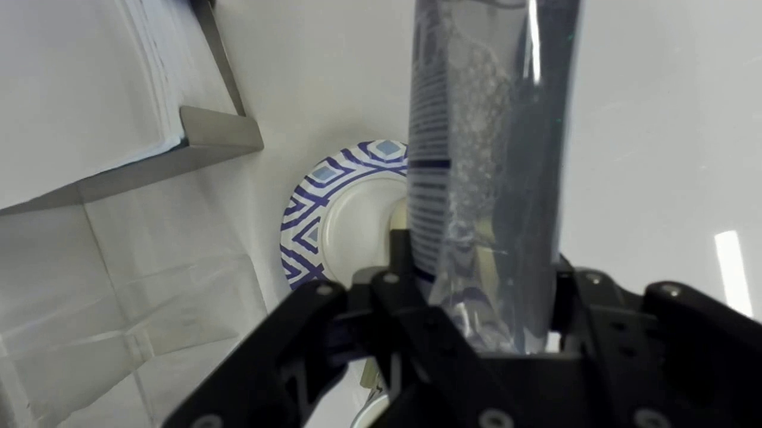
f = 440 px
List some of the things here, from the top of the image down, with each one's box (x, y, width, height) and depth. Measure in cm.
1. white paper stack: [0, 0, 235, 208]; 22.3 cm
2. metal paper tray: [0, 0, 264, 215]; 26.4 cm
3. blue patterned paper plate: [280, 140, 128, 149]; 33.3 cm
4. clear plastic bag: [0, 172, 267, 256]; 37.7 cm

